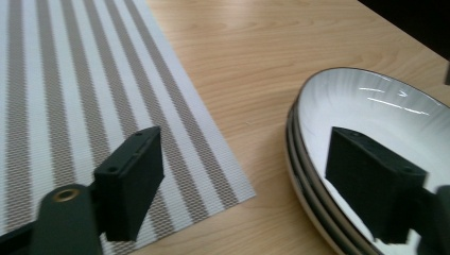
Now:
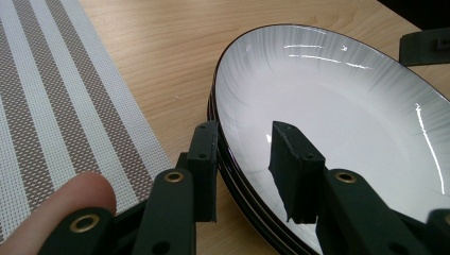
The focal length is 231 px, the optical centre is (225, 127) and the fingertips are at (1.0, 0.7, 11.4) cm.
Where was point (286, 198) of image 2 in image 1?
[364, 213]
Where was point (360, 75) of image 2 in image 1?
[411, 118]
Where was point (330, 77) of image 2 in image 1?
[381, 115]
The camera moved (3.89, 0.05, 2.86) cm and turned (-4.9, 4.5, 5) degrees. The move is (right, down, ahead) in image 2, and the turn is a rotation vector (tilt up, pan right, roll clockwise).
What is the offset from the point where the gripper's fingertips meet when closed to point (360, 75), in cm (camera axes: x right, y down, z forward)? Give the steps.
Same point in image 1: (411, 118)
Lens distortion: small
Without the rotation = (411, 118) rotated by (4.9, -4.5, -5) degrees = (382, 84)
Disparity in x = 382 - 360 = 22 px
Pixels from centre = 382 - 225 = 157 px
Depth = (focal length × move right - pixels from centre × move ahead) / disparity = (231 × 3.89 - 157 × 2.86) / 22 = (898.59 - 449.02) / 22 = 449.57 / 22 = 20.4 cm
Right of the camera = (x - centre x) × depth / focal length = (360 - 225) × 20.4 / 231 = 11.9 cm
Down from the camera = (y - centre y) × depth / focal length = (75 - 127) × 20.4 / 231 = -4.6 cm
Offset = (right, down, depth) - fingertips = (11.9, -4.6, 20.4) - (1.0, 0.7, 11.4) = (10.9, -5.3, 9.0) cm
Between the fingers? no
